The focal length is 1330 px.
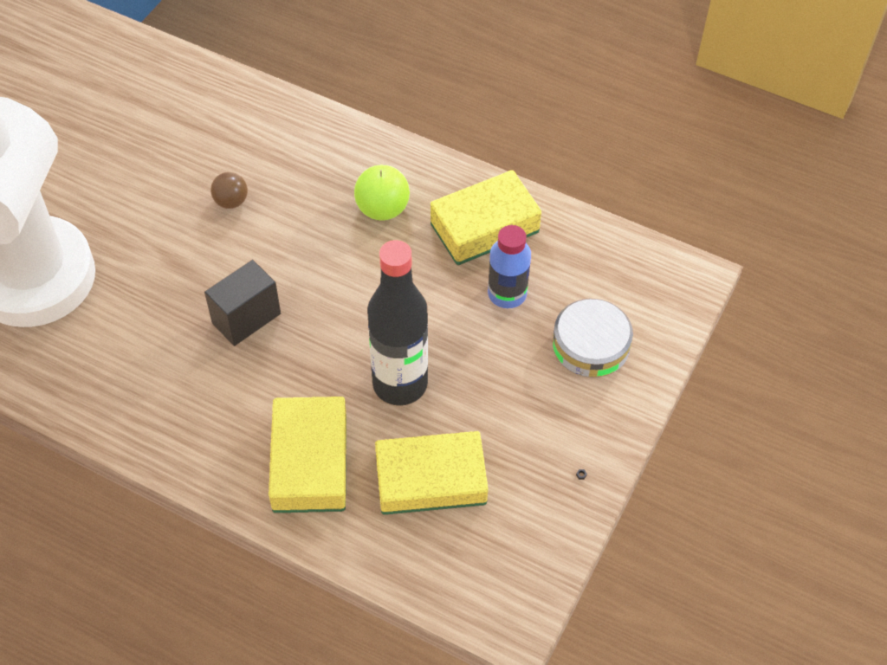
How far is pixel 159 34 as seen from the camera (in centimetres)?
172.1

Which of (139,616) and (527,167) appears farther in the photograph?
(527,167)

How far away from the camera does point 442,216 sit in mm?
1509

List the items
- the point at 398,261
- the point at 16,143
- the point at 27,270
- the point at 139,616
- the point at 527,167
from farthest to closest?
the point at 527,167 > the point at 139,616 > the point at 27,270 > the point at 16,143 > the point at 398,261

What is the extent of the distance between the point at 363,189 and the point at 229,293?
20.8 centimetres

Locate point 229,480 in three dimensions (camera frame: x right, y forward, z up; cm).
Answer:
(-22.0, 136.8, -15.3)

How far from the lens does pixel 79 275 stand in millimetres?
1466

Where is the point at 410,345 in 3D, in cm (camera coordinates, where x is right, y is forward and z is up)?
(-3.3, 132.4, -1.3)

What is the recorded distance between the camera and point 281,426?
1360 millimetres

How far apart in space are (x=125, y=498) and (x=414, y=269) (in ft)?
3.006

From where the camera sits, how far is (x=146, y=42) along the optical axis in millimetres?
1713

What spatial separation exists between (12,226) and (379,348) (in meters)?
0.384

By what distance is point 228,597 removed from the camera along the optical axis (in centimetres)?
211.3

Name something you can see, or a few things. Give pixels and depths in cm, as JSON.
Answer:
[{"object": "ball", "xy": [229, 190], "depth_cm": 153.1}, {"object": "can", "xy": [592, 338], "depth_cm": 142.6}]

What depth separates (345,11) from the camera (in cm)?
284.4

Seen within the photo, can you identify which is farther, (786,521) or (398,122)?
(398,122)

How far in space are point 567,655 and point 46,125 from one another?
1.170m

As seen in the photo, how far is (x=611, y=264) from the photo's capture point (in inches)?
60.01
